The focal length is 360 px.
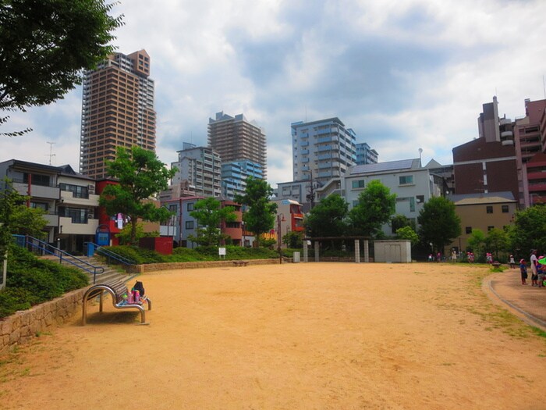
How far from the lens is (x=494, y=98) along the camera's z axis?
7325cm

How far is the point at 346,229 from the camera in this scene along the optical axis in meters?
49.4

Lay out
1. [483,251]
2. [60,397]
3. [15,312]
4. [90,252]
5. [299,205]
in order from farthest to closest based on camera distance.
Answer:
[299,205]
[483,251]
[90,252]
[15,312]
[60,397]

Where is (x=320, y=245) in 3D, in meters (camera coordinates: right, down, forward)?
(6.60, 5.58, 49.47)

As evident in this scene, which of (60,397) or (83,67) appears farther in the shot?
(83,67)

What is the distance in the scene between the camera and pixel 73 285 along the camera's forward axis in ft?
37.4

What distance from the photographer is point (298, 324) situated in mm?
9047

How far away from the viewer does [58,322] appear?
9008 mm

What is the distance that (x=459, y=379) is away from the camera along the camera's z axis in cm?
538

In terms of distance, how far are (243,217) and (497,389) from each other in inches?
1538

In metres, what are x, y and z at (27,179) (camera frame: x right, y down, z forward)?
(-23.34, -2.45, 34.22)

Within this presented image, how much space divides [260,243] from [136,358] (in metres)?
49.6

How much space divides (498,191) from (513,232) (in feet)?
138

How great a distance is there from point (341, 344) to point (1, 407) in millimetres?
5492

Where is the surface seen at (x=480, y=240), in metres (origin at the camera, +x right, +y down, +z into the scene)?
(24.45, 4.14, 42.47)

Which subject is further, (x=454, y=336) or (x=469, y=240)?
(x=469, y=240)

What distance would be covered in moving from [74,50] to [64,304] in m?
6.38

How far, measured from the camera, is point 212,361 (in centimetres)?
620

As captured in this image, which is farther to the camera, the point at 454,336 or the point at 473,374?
the point at 454,336

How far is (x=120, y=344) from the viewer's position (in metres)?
7.24

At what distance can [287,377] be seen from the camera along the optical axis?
214 inches

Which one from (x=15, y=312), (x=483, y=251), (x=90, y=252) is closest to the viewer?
(x=15, y=312)

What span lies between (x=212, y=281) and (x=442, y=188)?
57.8 m
